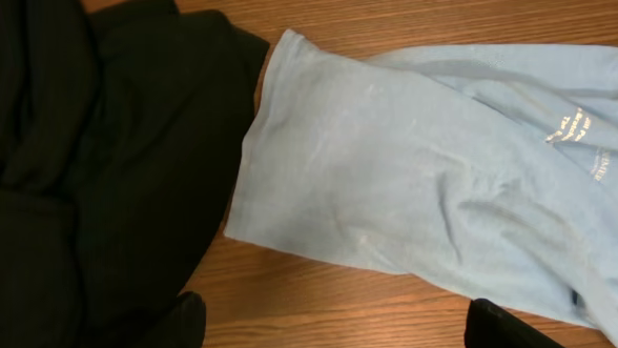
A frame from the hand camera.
Question: How much farther forward along the gripper's pointing direction is the grey garment at (456, 164) than the fingertips, in cm?
Answer: 21.8 cm

Question: The grey garment at (456, 164), left of the hand or right of it?
Answer: right

Question: Which way, and how far, should the hand shift sideways to be centered on the black garment at (129, 80), in cm?
Answer: left 16.9 cm

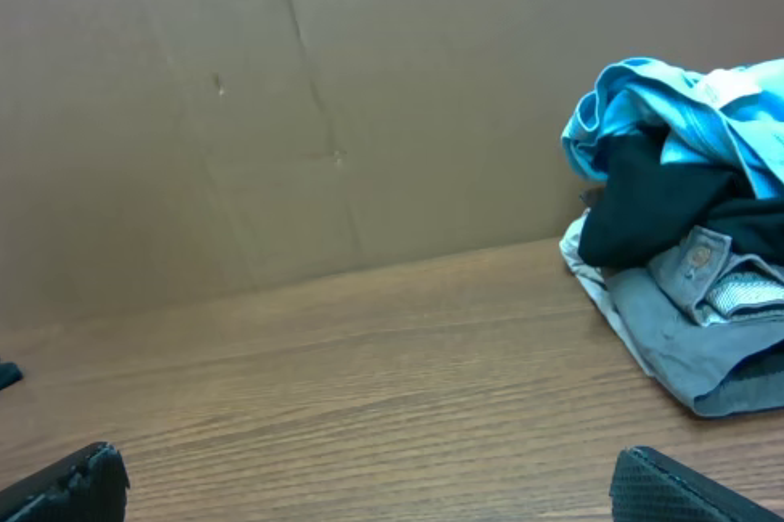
Question: How much farther forward along the gripper's pointing direction is the small white tag than the fingertips, in cm?
Answer: 29.5 cm

Question: The small white tag, left of the hand or right of it?
Answer: right

Question: Which way, and how far, should the hand shift sideways to be centered on the light blue T-shirt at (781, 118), in cm?
Answer: right 26.4 cm

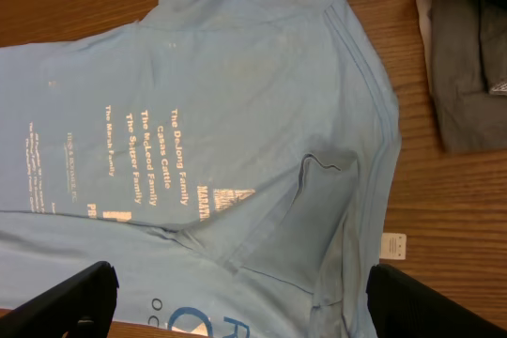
Question: How much farther forward along the gripper's pointing direction is the grey garment at (486, 121) than the fingertips, in cm?
Answer: 16.2 cm

Question: The light blue T-shirt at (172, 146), left of the hand or right of it?
Answer: left

Question: Which way, and how far, should the hand shift sideways to be centered on the small white tag, in cm?
Answer: right 15.1 cm

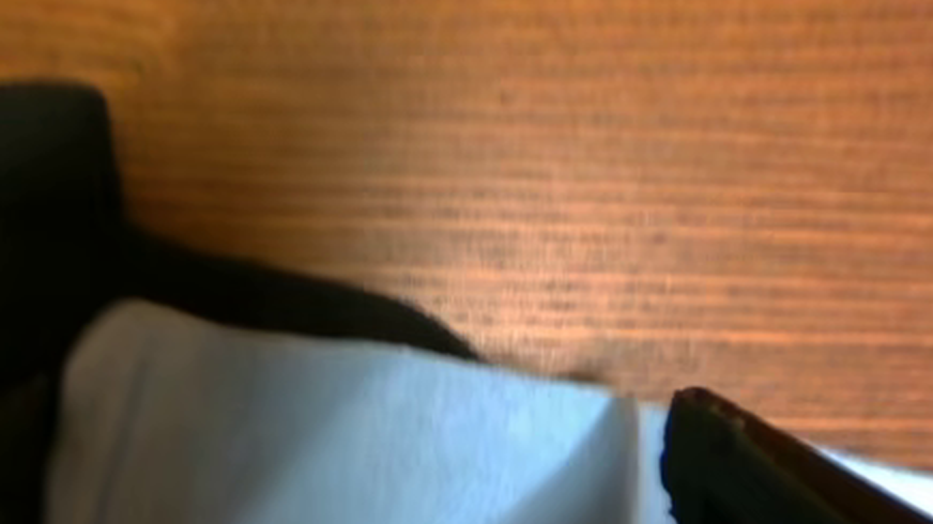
Question: How much farther forward along the gripper's pointing direction is the grey garment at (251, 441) than the fingertips, in cm?
Answer: 0.8 cm

Question: The grey garment, left of the hand or right of it?
Answer: left

